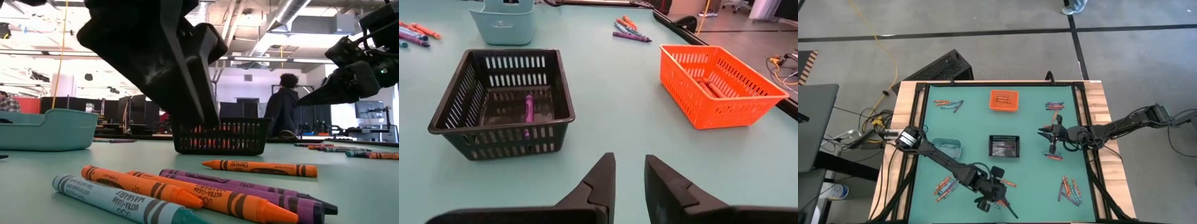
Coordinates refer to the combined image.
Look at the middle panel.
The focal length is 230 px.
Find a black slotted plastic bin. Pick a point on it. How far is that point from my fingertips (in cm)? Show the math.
Where the fingertips would meet: pixel (632, 166), depth ≈ 10.9 cm
Black slotted plastic bin: pixel (499, 104), depth ≈ 28.4 cm
Forward = object depth − fingertip depth = 28.4 − 10.9 = 17.5 cm
Right of the fingertips ≈ -14.9 cm
Down from the fingertips ≈ -4.7 cm
Distance = √(forward² + right² + down²) = √(17.5² + (-14.9)² + (-4.7)²) = 23.5 cm
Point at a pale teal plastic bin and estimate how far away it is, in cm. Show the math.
Location: (502, 21)
Opposite edges: (475, 22), (533, 22)
Size in pixels = 533 − 475 = 58 px
True size ≈ 9.4 cm
Distance = focal length × true size ÷ size in pixels = 230 × 9.4 ÷ 58 = 37.3 cm
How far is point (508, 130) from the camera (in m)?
0.19
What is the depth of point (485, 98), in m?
0.29
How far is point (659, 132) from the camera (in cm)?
27.9
